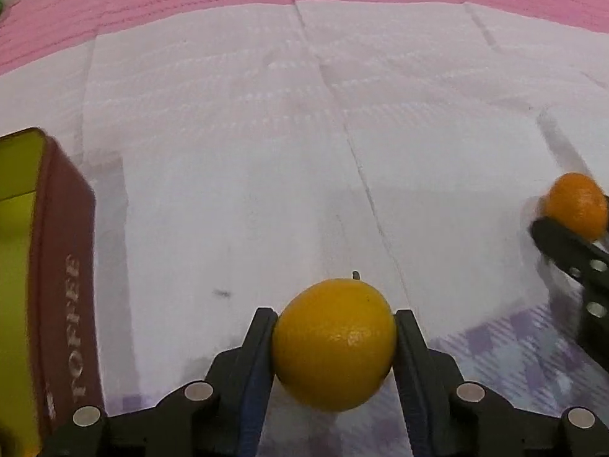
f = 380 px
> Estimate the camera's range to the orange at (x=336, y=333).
3.7in
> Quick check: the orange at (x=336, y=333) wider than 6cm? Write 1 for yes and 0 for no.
0
